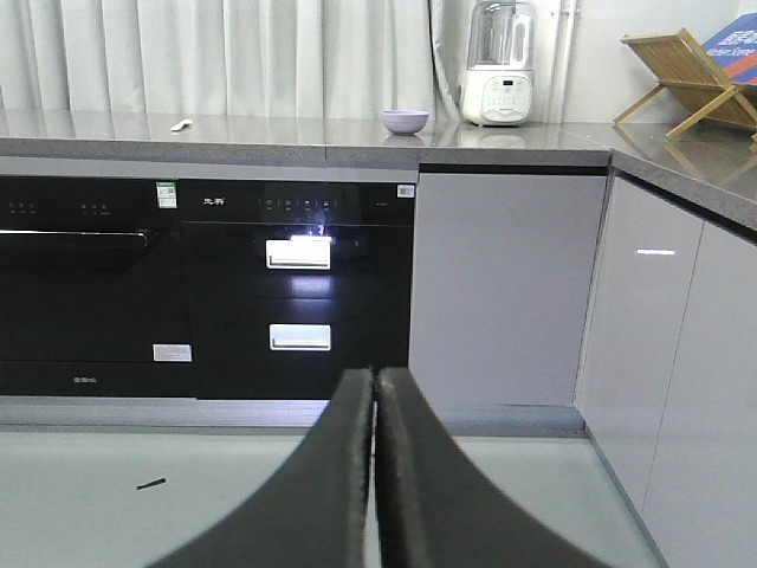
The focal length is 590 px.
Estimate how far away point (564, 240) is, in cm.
149.7
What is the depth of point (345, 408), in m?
0.10
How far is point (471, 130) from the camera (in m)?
1.71
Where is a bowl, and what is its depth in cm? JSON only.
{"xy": [405, 120], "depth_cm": 155.7}
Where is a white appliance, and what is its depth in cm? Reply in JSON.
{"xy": [498, 71], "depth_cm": 175.7}
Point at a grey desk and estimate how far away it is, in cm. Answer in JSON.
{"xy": [284, 149], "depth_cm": 140.6}
